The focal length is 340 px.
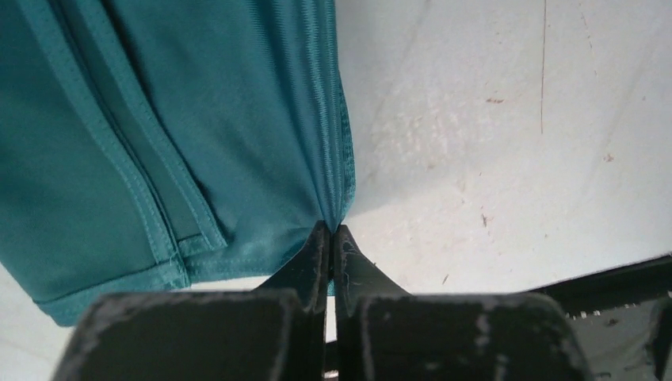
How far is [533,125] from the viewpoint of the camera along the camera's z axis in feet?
0.461

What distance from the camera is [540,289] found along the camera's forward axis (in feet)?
0.623

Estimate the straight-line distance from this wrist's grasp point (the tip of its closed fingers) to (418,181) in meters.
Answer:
0.044

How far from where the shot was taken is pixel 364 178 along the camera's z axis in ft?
0.490

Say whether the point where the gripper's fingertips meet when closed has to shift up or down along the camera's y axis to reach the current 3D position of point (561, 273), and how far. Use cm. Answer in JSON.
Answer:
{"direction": "down", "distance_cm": 2.6}

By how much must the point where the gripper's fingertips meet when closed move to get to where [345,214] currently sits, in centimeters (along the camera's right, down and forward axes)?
(0.5, -0.7, 0.7)

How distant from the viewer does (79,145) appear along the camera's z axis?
0.438 feet

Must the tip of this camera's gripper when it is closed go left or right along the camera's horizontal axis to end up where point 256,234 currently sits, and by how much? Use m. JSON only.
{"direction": "left", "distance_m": 0.036}

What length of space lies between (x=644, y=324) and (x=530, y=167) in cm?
14.4

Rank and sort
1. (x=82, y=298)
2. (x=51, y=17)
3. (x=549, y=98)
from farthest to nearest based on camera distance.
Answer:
(x=82, y=298)
(x=549, y=98)
(x=51, y=17)

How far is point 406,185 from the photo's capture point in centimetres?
15.2

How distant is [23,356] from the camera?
0.199 meters

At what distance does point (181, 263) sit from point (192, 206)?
3.1 cm

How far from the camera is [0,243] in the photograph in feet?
0.473

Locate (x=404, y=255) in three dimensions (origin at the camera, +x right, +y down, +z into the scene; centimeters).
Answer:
(3.4, 3.2, 17.3)

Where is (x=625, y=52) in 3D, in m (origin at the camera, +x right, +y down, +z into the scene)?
(0.109, -0.053, 0.128)

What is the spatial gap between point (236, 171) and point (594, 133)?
15.3 cm

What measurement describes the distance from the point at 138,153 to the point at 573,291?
0.236m

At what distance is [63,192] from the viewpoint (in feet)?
0.468

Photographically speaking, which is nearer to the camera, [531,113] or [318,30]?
[318,30]

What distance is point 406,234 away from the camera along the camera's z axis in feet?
0.544

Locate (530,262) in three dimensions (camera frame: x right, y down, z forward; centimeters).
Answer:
(10.2, 3.7, 17.9)

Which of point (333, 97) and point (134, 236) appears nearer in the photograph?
point (333, 97)

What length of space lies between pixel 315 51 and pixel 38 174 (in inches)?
4.83

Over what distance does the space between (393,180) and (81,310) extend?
0.538 ft

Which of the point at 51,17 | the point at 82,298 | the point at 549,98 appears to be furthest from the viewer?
the point at 82,298

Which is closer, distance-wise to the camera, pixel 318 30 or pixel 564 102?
pixel 318 30
